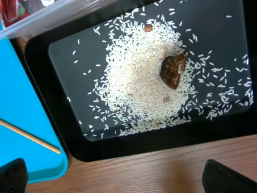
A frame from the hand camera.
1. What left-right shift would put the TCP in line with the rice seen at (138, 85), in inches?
Right: 1.3 inches
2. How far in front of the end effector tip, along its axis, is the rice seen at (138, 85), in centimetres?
16.9 centimetres
